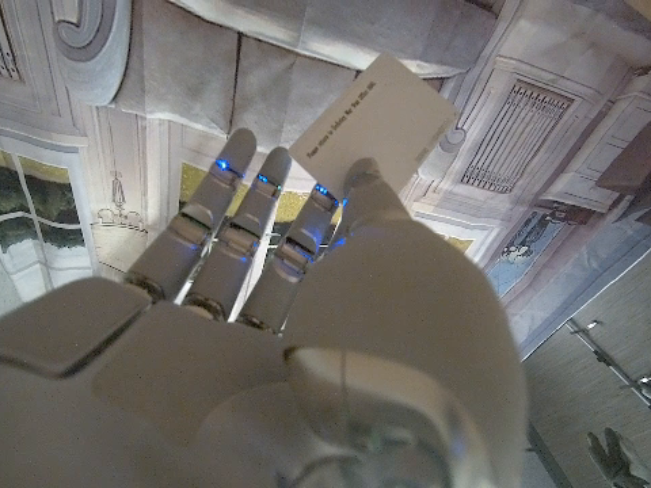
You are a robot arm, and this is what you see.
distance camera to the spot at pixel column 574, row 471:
1.74 m
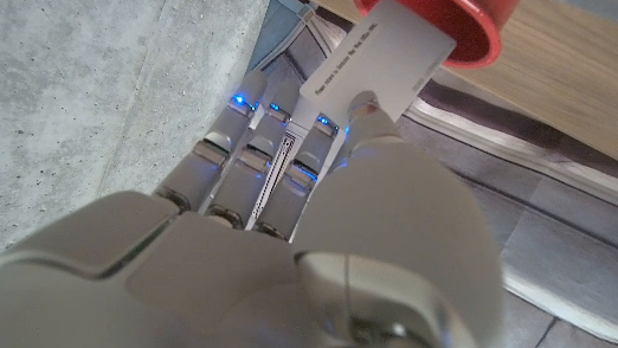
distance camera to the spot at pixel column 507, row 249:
0.40 m
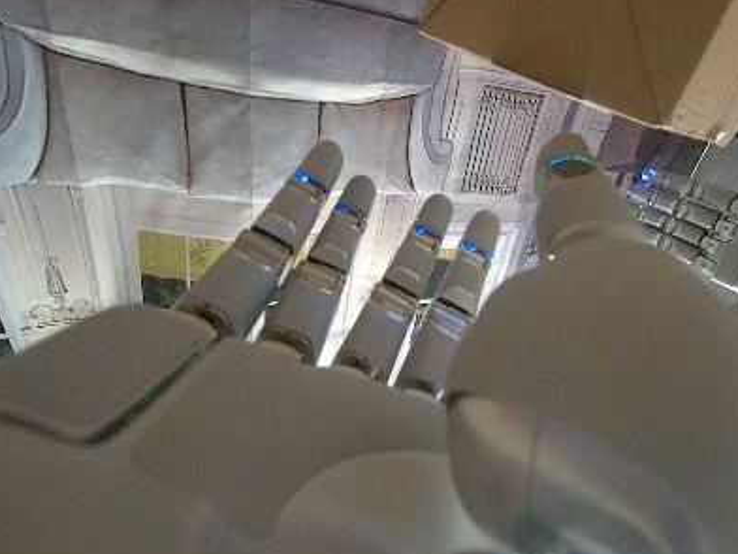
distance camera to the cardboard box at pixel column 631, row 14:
0.15 m
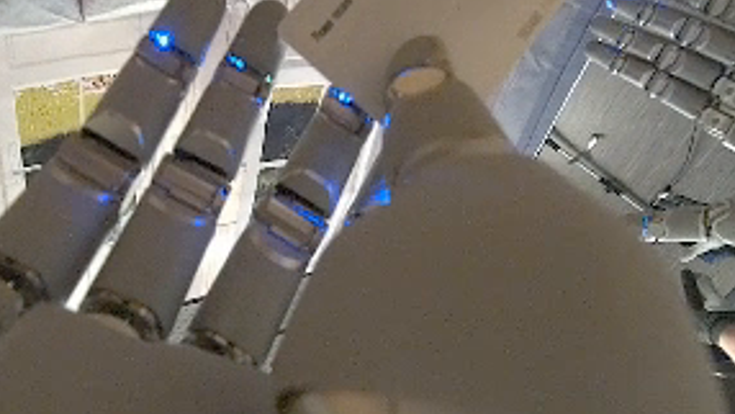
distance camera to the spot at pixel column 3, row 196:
0.62 m
